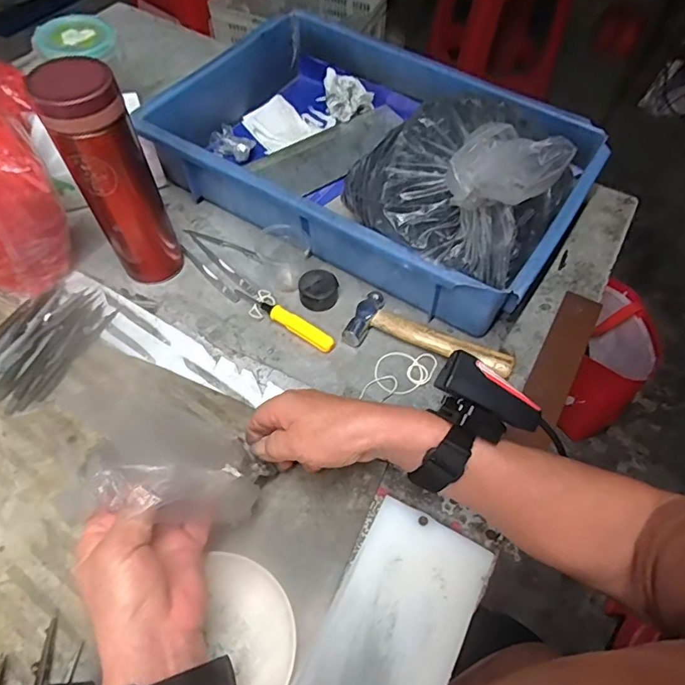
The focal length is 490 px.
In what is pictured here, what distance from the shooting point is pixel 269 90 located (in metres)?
0.69

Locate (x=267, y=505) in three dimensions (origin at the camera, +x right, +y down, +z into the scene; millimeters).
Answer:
(-60, 132, 389)

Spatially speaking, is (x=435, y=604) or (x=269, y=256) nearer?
(x=435, y=604)

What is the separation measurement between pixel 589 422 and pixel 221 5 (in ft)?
5.77

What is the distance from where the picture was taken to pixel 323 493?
392 mm

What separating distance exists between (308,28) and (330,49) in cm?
3.5

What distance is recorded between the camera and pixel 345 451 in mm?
329

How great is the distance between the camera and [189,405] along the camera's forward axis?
0.44m

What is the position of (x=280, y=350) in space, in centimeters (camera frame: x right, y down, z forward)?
(-5.8, 1.0, 47.7)

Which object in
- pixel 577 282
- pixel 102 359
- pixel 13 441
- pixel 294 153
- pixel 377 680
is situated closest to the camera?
pixel 377 680

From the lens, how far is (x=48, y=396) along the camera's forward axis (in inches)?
17.49

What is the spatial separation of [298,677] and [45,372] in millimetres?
335

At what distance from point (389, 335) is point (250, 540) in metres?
0.23

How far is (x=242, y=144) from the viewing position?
0.61 meters

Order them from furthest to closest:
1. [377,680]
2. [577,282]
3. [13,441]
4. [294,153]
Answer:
[294,153] → [577,282] → [13,441] → [377,680]

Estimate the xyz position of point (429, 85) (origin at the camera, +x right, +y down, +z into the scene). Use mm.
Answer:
(108, -313, 643)

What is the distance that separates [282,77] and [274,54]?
0.03 metres

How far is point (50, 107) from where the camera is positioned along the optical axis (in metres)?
0.37

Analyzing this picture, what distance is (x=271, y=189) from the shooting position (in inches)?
19.18

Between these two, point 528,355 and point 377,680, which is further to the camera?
point 528,355

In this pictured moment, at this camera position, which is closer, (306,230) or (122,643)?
(122,643)

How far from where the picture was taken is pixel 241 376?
18.08 inches

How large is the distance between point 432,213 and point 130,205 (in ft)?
0.86
